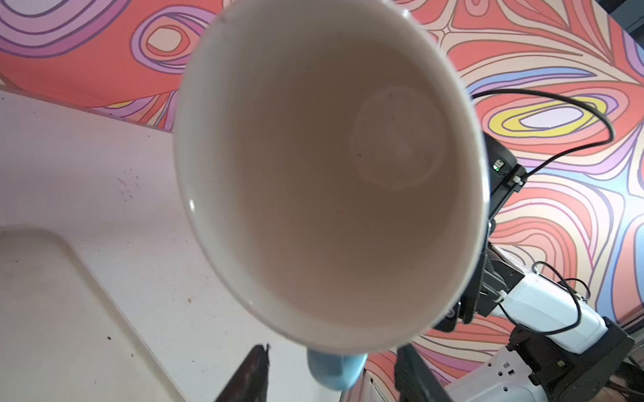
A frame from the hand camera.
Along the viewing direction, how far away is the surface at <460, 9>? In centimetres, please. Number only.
68

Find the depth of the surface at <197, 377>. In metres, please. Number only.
0.38

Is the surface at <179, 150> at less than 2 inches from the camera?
No

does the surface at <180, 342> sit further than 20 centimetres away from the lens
Yes

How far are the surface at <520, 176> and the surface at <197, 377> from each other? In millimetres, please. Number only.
437

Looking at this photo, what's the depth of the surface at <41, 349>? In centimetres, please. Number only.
28

